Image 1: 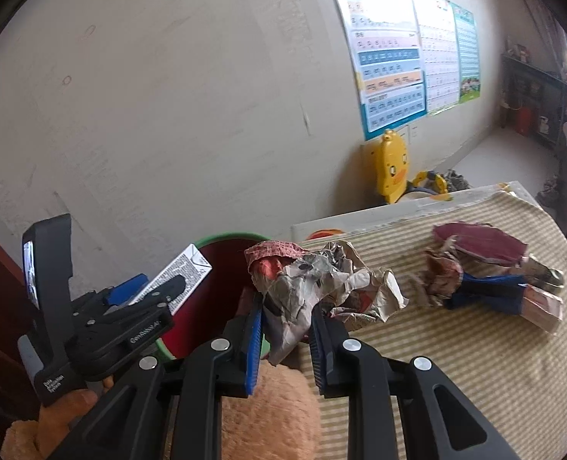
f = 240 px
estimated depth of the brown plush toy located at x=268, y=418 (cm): 14.9
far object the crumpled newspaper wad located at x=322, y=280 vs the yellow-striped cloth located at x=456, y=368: yellow-striped cloth
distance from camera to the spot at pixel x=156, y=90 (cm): 34.5
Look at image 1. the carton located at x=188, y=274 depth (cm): 22.6
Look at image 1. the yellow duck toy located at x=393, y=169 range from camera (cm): 66.7
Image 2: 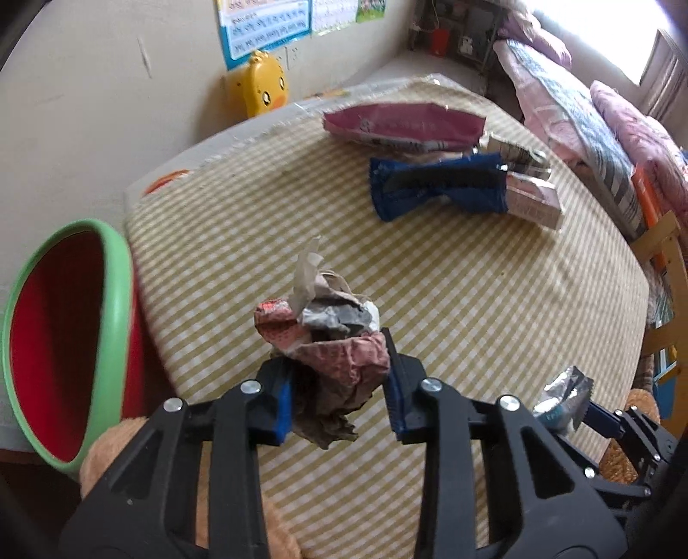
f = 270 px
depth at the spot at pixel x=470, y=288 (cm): 18.1
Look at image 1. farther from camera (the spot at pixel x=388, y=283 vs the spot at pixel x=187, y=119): spot at pixel x=187, y=119
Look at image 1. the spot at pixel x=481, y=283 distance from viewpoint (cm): 19.8
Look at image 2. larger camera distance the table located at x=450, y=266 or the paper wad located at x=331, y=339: table
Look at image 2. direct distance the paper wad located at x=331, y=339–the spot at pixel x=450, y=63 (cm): 242.8
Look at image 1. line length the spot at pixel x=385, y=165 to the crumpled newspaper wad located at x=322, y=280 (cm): 63.2
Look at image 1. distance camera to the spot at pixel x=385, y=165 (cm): 64.1
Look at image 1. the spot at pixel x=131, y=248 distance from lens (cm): 48.5
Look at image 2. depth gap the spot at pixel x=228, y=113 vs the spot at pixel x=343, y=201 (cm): 32.8
